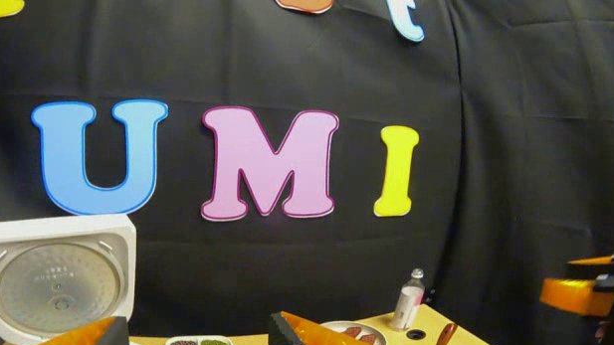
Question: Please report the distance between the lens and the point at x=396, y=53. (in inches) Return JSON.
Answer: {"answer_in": 37.9}

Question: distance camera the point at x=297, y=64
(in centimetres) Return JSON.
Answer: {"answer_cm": 80.6}

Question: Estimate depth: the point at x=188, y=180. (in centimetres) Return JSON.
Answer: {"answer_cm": 69.5}

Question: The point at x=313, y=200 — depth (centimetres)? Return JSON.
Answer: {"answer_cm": 83.4}

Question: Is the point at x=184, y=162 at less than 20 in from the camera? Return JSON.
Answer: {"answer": false}

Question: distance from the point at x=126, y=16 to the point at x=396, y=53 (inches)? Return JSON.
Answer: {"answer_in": 32.1}

